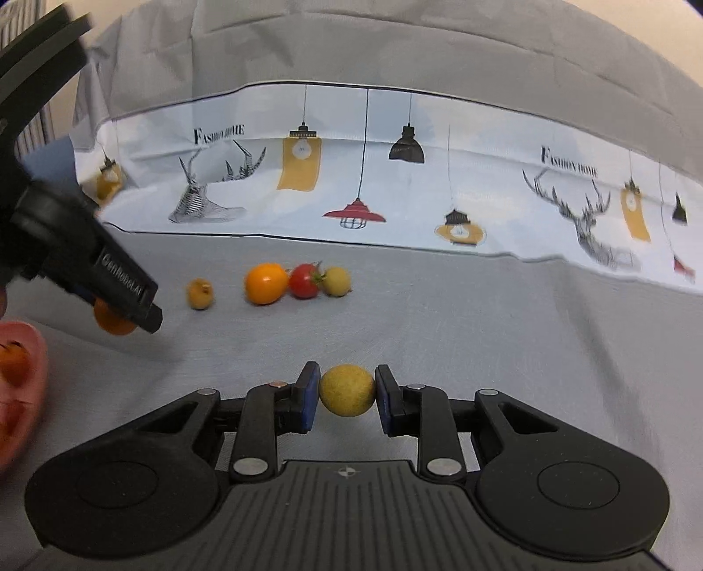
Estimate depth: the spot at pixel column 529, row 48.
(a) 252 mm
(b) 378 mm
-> (b)
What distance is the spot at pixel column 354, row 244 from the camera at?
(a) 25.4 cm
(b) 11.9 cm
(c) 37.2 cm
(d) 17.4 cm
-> (c)
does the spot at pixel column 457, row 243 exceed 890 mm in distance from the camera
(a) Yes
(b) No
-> (b)
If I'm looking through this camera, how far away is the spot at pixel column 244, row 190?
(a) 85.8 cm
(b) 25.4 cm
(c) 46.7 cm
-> (c)
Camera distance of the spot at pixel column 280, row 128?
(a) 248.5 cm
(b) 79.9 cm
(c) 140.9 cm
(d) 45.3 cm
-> (d)
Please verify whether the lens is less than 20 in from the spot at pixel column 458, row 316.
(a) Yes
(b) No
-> (a)
